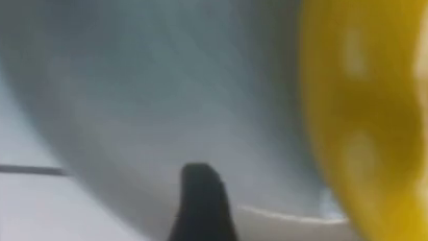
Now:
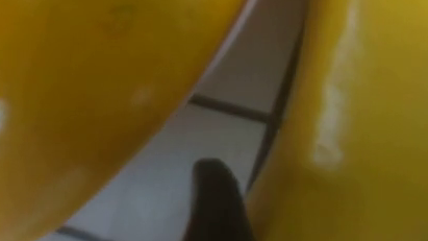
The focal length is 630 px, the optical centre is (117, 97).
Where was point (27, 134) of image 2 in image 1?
out of view
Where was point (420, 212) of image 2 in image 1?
out of view
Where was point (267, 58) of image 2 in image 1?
out of view
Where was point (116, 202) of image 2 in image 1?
out of view
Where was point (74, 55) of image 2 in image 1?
out of view
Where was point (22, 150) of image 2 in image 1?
out of view
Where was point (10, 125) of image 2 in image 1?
out of view
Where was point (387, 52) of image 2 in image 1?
out of view
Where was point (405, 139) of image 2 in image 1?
out of view
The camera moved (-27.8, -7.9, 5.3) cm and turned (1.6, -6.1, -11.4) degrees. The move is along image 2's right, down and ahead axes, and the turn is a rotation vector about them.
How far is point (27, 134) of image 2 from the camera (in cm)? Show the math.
Match in image 1: out of view, so can't triangulate
Estimated depth ≈ 8.9 cm
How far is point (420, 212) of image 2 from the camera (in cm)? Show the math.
Match in image 1: out of view, so can't triangulate
Estimated depth ≈ 11.2 cm
